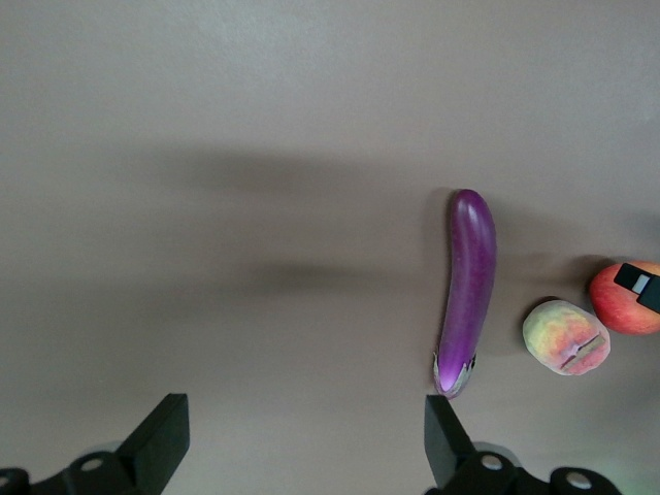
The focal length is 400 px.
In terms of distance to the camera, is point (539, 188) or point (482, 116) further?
point (539, 188)

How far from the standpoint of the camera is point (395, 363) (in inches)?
17.03

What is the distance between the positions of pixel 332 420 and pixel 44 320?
30.0 centimetres

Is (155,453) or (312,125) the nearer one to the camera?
(155,453)

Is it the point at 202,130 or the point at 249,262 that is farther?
the point at 249,262

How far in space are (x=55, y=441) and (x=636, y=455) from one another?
73.8 cm

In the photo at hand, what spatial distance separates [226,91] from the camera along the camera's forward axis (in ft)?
1.01

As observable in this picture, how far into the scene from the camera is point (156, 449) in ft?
0.41

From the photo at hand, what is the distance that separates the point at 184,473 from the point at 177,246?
267 millimetres

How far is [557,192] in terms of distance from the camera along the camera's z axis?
390mm

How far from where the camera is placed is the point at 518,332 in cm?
44.8

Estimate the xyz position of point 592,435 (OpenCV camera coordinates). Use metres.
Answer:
(0.351, 0.249, 0.536)

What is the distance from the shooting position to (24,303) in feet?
1.11

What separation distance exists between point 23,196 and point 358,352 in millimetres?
325

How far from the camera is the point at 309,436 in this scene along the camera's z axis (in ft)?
1.47

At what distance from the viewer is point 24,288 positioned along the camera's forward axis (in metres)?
0.33

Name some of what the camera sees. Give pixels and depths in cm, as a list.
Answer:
- pomegranate [620, 303]: 40.4 cm

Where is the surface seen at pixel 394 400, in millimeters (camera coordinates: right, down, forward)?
(69, 168, 452)
